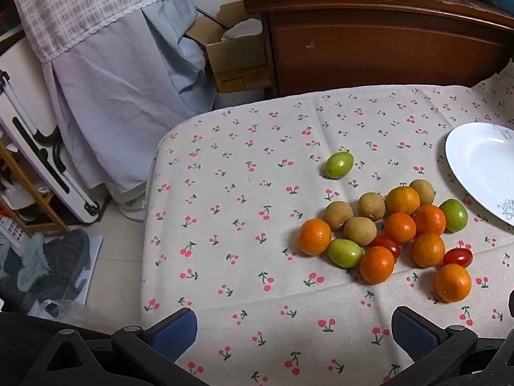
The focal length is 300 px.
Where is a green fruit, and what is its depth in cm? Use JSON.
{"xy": [344, 252], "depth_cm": 25.4}
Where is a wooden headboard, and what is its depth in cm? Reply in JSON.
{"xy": [389, 32], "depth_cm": 39.2}
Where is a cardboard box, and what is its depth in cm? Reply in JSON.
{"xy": [237, 62], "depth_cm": 56.0}
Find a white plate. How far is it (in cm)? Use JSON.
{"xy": [500, 167], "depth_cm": 32.3}
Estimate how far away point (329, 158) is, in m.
0.320
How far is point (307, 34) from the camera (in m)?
0.407
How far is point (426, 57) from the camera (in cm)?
42.2
